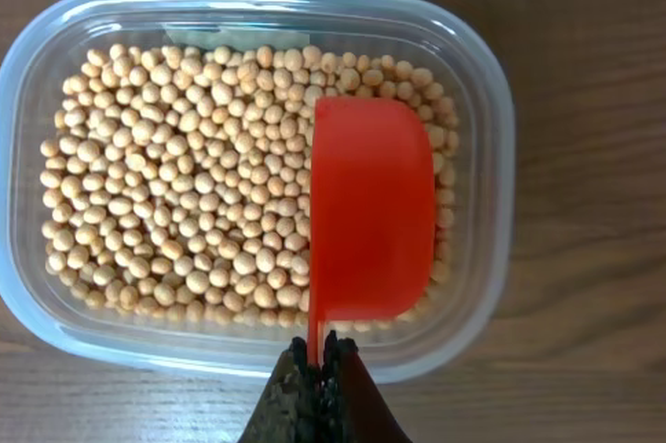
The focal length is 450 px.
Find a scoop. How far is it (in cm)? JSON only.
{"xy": [372, 196], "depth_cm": 9.8}
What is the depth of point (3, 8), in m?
0.21
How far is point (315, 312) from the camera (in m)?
0.10
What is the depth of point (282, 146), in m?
0.15
